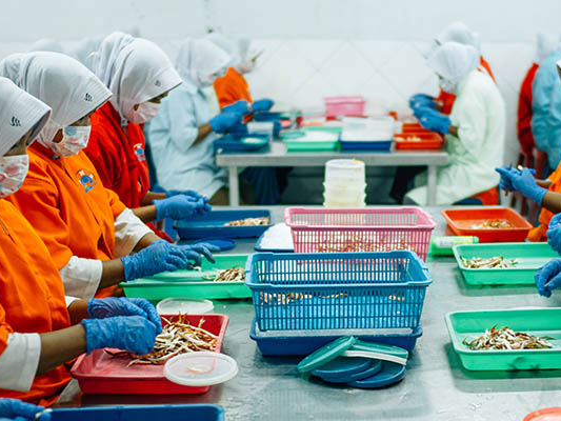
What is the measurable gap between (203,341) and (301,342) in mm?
305

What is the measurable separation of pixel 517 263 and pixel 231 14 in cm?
488

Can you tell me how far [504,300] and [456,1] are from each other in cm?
499

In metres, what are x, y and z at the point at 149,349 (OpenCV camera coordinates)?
(-0.36, 0.38, 1.84)

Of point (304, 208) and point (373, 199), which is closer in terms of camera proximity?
point (304, 208)

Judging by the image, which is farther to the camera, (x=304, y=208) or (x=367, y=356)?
(x=304, y=208)

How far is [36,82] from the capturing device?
2.39m

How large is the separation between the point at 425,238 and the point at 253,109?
3.85 m

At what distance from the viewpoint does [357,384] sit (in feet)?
5.82

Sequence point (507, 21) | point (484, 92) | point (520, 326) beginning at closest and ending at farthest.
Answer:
point (520, 326) < point (484, 92) < point (507, 21)

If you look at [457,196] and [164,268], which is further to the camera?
[457,196]

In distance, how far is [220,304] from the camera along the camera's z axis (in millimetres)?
2366

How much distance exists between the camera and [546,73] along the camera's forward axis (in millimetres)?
5701

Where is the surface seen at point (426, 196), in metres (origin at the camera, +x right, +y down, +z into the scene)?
(1.11, -0.11, 4.90)

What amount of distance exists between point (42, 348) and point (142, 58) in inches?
69.3

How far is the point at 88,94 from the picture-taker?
7.95ft

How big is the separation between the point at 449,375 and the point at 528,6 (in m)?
5.75

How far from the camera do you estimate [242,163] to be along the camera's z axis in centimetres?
490

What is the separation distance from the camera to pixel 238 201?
16.3ft

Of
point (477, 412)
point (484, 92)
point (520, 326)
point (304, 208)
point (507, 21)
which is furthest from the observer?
point (507, 21)

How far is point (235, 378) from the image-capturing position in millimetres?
1853

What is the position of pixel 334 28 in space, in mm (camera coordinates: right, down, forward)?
(552, -1861, 6720)

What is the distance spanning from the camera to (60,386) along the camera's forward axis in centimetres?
192
